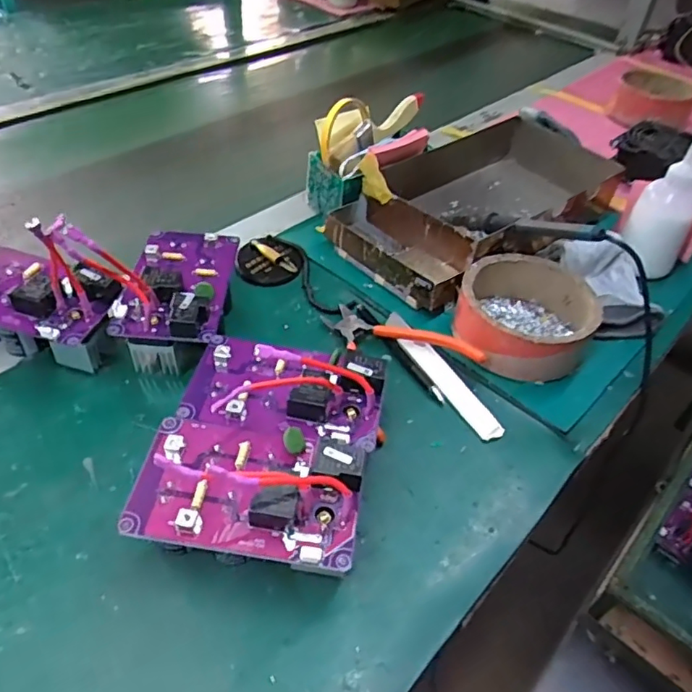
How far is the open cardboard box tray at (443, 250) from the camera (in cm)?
64.4
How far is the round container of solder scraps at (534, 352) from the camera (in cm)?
53.0
